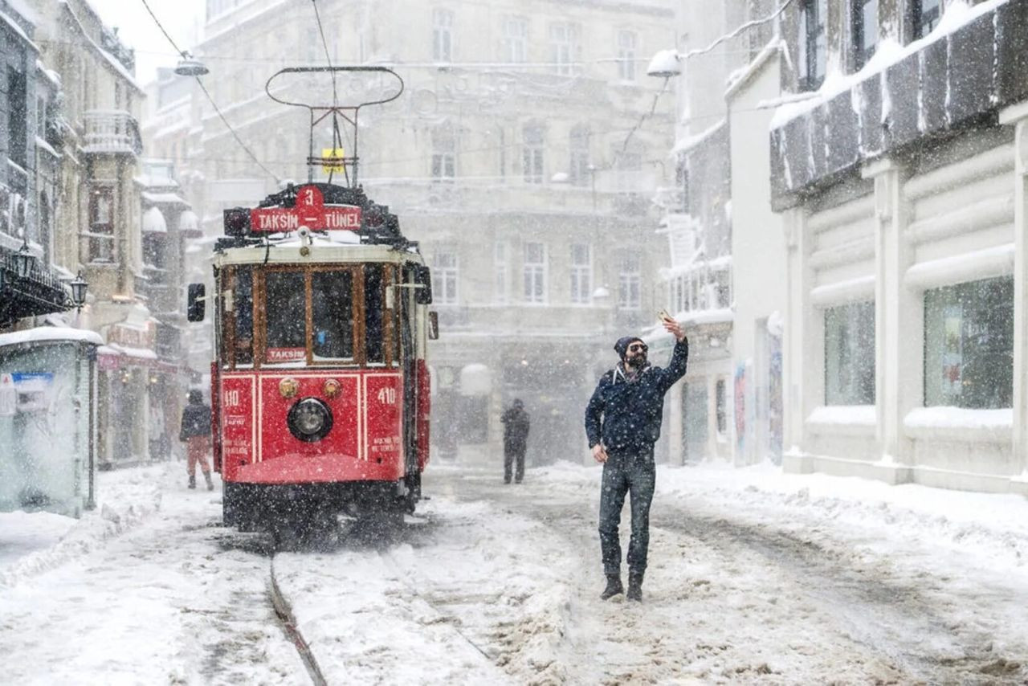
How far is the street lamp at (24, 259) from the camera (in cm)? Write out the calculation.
Edges: (25, 240), (30, 276)
Actual size ≈ 33.6 cm
Apparent size = √((30 − 25)² + (276 − 240)²) = 36 px
Focal length ≈ 1460 px
Distance = focal length × actual size ÷ apparent size = 1460 × 33.6 ÷ 36 = 1362.7 cm
